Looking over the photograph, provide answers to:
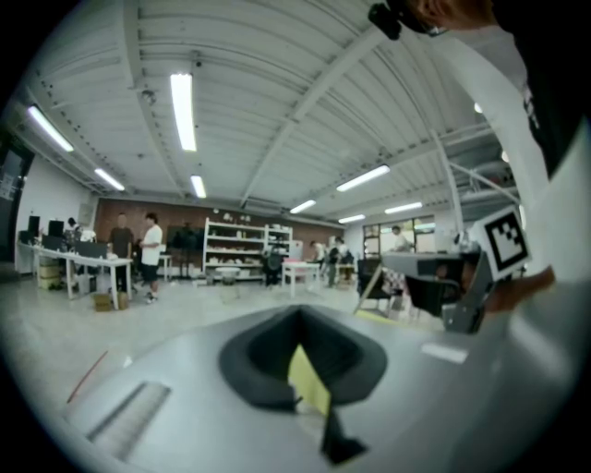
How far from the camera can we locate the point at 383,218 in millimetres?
4707

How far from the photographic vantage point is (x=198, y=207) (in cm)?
392.0

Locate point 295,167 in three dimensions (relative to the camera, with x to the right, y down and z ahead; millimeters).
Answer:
(-10, -1481, 2785)

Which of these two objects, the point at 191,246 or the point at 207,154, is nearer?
the point at 207,154

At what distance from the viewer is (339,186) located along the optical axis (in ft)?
9.338

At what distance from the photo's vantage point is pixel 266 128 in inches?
68.09

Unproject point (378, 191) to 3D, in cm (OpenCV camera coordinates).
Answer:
(238.1, -132.1, 361.0)

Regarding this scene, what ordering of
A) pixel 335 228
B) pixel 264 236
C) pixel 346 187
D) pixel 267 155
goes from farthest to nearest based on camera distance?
pixel 335 228 > pixel 264 236 > pixel 346 187 > pixel 267 155

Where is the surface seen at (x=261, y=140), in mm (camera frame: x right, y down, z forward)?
(-565, -1573, 1974)

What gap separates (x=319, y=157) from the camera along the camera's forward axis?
94.40 inches

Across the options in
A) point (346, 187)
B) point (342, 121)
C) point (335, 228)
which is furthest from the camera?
point (335, 228)

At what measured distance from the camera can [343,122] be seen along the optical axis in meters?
1.546

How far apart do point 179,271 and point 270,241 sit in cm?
307.6

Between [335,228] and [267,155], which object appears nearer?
[267,155]

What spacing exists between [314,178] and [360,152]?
50.65 inches

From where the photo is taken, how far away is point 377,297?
1.731m

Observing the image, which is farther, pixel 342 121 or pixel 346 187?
pixel 346 187

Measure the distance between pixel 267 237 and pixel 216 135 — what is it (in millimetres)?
3325

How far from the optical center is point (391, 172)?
2.556 meters

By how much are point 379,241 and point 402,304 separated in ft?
9.746

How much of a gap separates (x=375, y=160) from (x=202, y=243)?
16.391ft

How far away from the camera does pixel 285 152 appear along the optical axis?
7.567ft

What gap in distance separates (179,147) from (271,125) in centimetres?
175.2
